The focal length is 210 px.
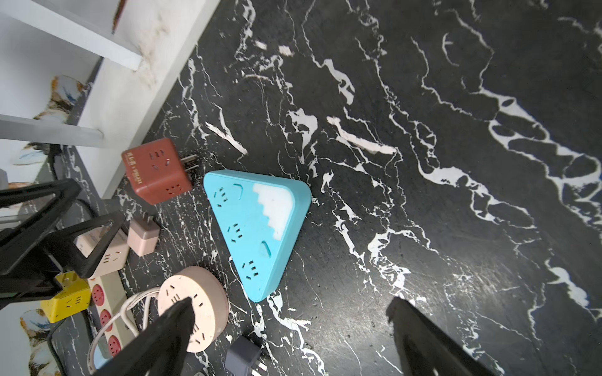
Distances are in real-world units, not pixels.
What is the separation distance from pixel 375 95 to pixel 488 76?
0.083 m

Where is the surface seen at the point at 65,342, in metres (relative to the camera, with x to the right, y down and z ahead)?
(-0.584, 0.365, 0.538)

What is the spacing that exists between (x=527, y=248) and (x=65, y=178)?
77.5 cm

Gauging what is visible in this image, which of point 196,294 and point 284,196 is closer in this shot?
point 284,196

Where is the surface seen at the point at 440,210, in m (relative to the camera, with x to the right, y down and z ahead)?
(0.130, 0.016, 0.184)

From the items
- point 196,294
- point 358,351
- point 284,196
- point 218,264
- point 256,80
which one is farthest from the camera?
point 218,264

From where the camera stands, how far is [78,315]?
0.494m

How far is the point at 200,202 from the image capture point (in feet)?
1.007

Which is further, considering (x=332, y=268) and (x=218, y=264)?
(x=218, y=264)

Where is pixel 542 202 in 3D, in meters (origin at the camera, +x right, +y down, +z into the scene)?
(0.188, 0.008, 0.158)

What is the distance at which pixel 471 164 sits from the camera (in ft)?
0.569

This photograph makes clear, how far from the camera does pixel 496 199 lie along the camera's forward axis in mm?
168

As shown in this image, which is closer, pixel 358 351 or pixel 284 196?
pixel 284 196

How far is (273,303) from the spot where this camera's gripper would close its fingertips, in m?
0.189

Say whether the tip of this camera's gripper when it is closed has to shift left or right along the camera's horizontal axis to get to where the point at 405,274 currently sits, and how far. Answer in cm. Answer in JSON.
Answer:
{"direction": "right", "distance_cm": 10.6}

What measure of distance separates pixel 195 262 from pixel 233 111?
0.213 m

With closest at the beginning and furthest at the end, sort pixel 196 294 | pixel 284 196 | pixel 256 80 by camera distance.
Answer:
1. pixel 284 196
2. pixel 256 80
3. pixel 196 294

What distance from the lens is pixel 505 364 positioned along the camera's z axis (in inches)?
6.78

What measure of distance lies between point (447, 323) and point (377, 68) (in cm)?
22.6

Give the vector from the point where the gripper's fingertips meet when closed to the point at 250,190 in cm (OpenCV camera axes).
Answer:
(-4.4, -5.0, 12.2)

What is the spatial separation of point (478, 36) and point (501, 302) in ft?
0.659

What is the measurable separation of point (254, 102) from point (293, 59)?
6.4 cm

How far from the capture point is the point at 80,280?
0.439 m

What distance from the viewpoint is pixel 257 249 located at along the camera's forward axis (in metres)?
0.223

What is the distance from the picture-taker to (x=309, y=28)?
8.86 inches

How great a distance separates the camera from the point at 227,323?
29.8cm

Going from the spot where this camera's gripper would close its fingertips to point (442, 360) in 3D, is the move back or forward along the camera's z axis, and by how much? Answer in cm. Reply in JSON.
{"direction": "back", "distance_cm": 2.7}
